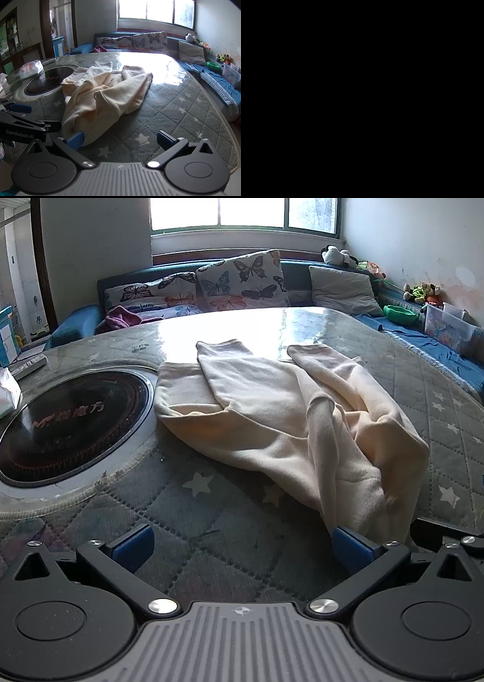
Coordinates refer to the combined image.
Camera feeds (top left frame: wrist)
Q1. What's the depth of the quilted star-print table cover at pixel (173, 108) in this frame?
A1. 24.2 centimeters from the camera.

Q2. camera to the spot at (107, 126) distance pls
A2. That's 16.8 centimeters.

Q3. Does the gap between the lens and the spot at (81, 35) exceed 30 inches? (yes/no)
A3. Yes

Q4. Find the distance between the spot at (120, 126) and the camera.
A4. The spot at (120, 126) sits about 20.4 centimeters away.

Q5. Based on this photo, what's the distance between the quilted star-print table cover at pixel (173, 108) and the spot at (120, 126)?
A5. I'd say 13.4 centimeters.

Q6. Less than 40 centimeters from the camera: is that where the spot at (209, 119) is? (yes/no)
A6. Yes

